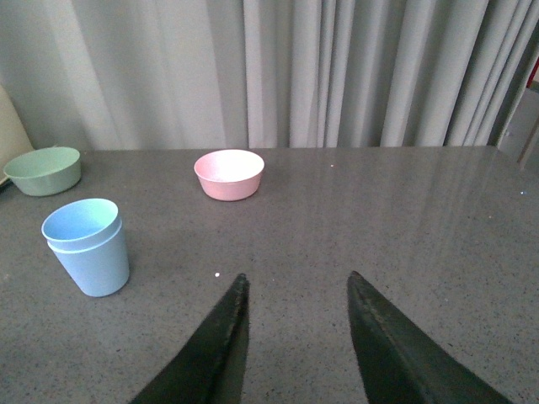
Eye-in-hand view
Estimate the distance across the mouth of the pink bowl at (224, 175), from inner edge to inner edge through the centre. 0.115 meters
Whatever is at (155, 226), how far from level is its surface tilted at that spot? 0°
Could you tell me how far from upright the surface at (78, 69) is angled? 4°
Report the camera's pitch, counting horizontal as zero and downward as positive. 33°
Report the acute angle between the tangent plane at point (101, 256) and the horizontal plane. 84°
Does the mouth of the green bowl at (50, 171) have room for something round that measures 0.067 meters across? yes
